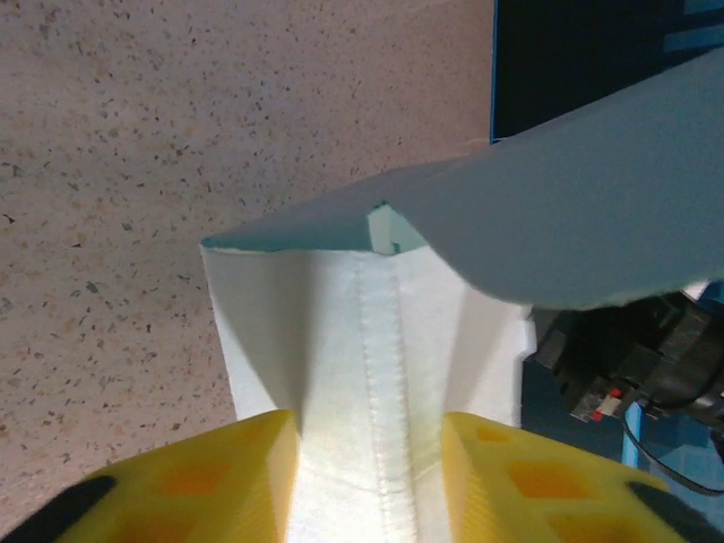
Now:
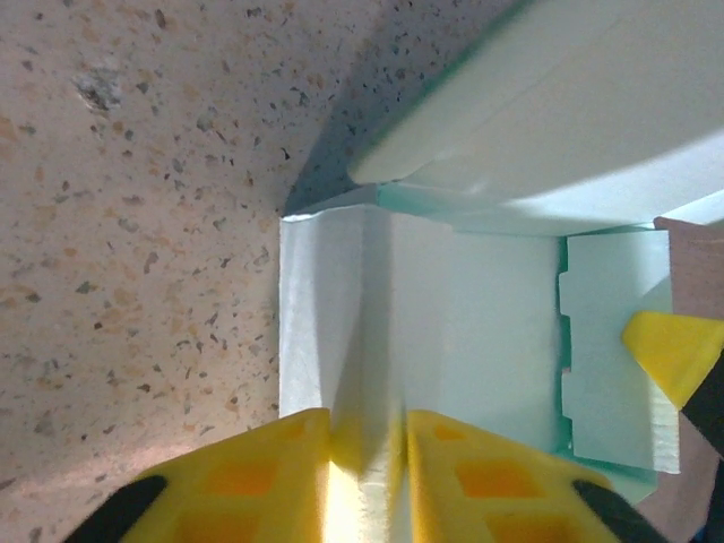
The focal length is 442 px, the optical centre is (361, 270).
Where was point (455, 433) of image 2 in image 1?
on the gripper
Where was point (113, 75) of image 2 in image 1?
out of view
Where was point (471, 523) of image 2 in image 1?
on the gripper
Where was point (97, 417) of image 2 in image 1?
out of view
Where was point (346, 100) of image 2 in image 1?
[62, 163]
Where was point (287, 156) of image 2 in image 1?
[12, 220]
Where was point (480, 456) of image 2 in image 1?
on the gripper
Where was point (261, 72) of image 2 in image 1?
out of view
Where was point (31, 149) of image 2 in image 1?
out of view
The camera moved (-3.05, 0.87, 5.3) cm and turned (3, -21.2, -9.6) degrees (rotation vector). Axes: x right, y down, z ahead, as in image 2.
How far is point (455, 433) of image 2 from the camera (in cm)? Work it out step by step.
Match in image 1: it moves with the camera, so can't triangulate
Depth ≈ 7.8 cm
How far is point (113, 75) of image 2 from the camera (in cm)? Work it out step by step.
Match in image 1: out of view, so can't triangulate
Depth ≈ 8.9 cm
